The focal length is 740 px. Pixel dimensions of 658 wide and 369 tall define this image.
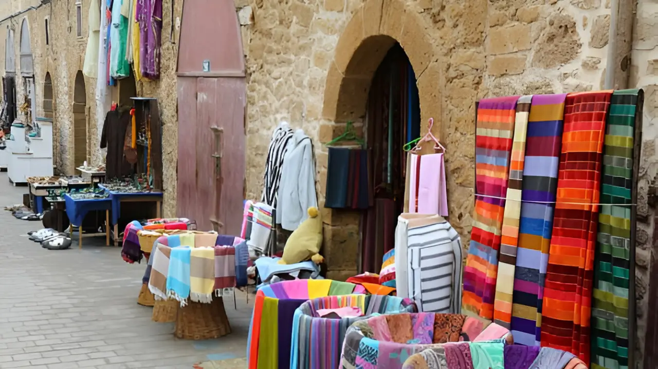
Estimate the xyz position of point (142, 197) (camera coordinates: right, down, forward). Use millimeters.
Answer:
(-2716, 187, 10750)

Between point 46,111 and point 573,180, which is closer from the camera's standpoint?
point 573,180

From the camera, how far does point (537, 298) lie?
330 centimetres

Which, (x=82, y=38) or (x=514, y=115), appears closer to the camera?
(x=514, y=115)

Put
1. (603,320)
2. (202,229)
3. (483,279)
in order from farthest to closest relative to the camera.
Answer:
1. (202,229)
2. (483,279)
3. (603,320)

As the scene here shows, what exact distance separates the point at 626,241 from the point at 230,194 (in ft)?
19.6

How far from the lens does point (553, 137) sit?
3270mm

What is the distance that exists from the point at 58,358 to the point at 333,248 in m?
2.29

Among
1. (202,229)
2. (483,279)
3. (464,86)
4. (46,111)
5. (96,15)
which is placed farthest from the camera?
(46,111)

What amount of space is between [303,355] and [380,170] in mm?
2799

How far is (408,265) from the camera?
4031 millimetres

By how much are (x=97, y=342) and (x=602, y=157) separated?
4429 millimetres

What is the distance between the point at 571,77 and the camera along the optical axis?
3611 mm

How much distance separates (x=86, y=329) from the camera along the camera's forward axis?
6406 mm

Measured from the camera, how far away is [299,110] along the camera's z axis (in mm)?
6816

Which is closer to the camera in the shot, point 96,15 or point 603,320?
point 603,320

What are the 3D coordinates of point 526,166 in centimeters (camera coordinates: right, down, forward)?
(91, -9, 340)

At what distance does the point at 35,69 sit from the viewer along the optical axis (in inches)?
944

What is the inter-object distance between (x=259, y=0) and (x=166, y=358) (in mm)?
3852

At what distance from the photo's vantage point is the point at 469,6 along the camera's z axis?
438 cm

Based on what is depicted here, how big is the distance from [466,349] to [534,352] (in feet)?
0.88

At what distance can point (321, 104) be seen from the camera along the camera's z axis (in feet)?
20.8

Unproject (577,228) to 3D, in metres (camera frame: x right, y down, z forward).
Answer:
(1.05, 0.19, 3.13)
